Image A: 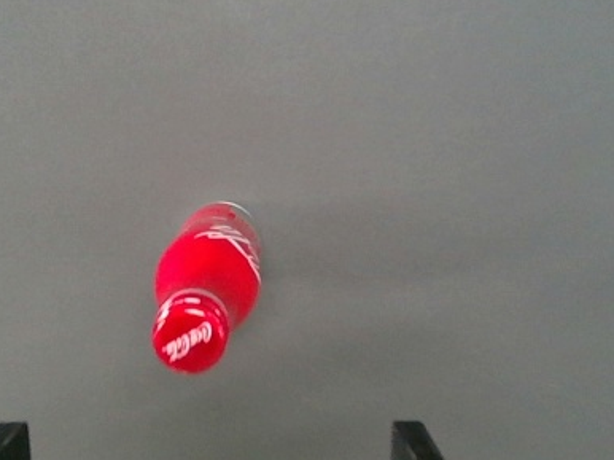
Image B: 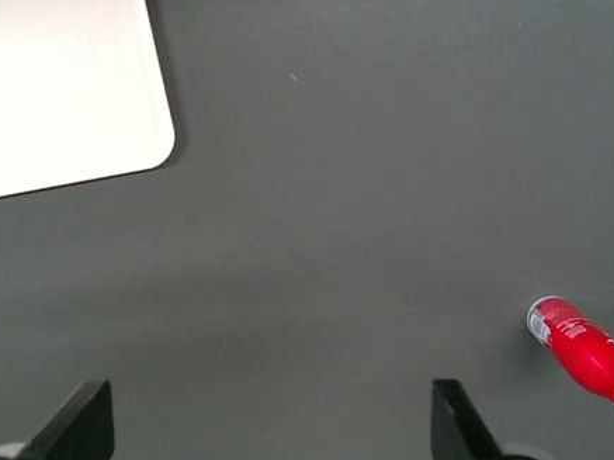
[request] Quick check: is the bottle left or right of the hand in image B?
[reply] right
